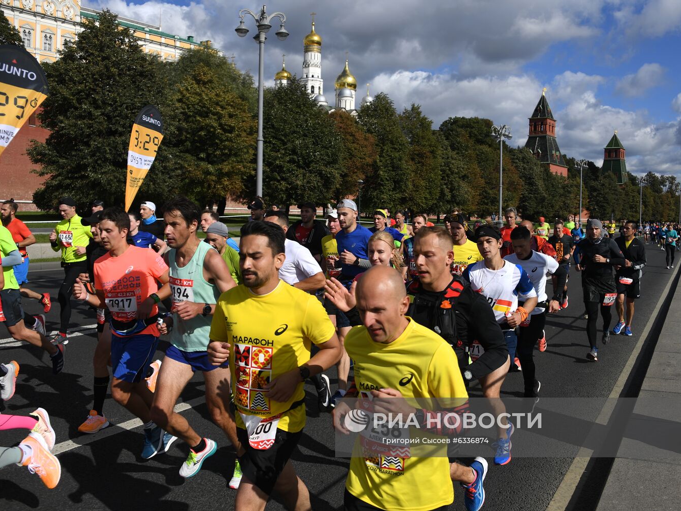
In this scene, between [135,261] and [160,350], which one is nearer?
[135,261]

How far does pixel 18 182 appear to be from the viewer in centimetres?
5333

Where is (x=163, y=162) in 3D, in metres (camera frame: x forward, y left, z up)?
(34.80, 10.43, 5.50)

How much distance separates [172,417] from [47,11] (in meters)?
88.7

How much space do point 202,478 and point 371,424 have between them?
7.18 ft

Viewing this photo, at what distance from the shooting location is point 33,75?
26.0ft

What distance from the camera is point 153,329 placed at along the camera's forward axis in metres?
4.67

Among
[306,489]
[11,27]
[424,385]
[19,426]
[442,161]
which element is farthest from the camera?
[442,161]

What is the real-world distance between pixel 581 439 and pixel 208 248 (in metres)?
3.56

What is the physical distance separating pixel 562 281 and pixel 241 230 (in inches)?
356

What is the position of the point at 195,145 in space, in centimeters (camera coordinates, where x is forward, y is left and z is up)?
(4239, 1043, 788)

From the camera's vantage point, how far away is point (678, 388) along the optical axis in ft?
20.1

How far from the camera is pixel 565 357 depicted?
8362mm

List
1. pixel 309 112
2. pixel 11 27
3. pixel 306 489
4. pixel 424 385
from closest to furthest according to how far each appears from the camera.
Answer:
pixel 424 385
pixel 306 489
pixel 11 27
pixel 309 112

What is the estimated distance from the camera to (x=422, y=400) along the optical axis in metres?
2.51

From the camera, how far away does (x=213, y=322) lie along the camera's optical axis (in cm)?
322

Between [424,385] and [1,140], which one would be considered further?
[1,140]

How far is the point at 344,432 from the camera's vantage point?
272 cm

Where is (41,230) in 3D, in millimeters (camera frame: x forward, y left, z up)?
(27289, 13825, 1172)

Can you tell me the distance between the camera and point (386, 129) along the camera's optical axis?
5887 centimetres

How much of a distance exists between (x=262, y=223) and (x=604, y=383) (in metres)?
5.41

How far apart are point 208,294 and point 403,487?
2.34 m

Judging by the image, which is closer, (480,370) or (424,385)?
(424,385)
